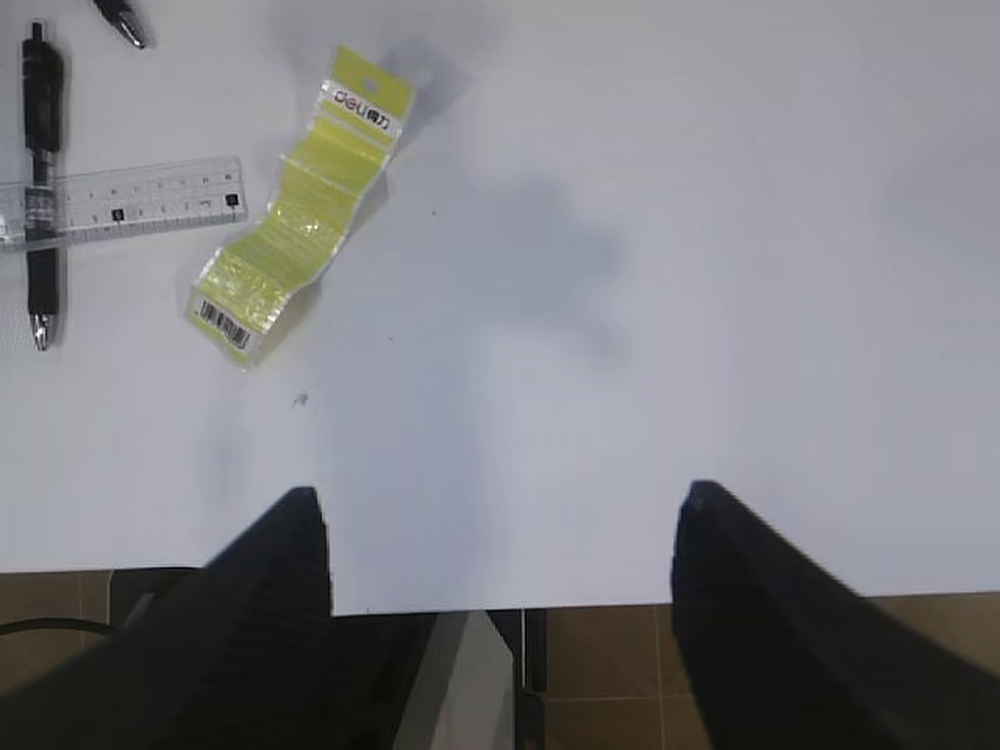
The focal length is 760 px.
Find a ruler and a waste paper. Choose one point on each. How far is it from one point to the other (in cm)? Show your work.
Ruler: at (127, 202), depth ≈ 34.8 cm
Waste paper: at (305, 211), depth ≈ 34.2 cm
Gap across the image ≈ 8.1 cm
Depth gap = 34.8 - 34.2 = 0.6 cm
Distance = √(gap across the image² + depth gap²) = √(8.1² + 0.6²) = 8.1 cm
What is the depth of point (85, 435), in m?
0.35
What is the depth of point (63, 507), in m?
0.35
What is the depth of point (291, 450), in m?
0.35
